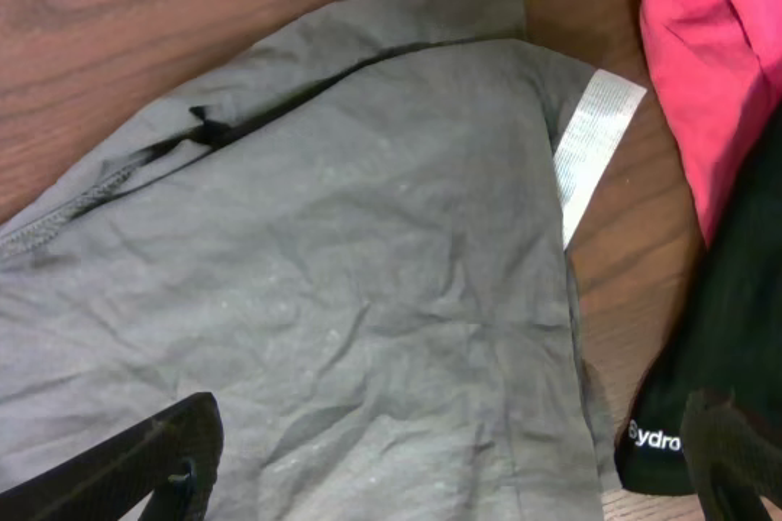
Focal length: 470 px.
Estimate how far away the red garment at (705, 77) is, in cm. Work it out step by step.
Actual size ≈ 7.2 cm
Edges: (643, 41), (768, 115)
Size in pixels = √((768 − 643)² + (115 − 41)²) = 145 px
Distance = focal length × actual size / size in pixels = 470 × 7.2 / 145 = 23.3 cm
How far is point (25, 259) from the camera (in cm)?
25.8
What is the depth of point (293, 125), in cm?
24.3
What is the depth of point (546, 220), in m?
0.25
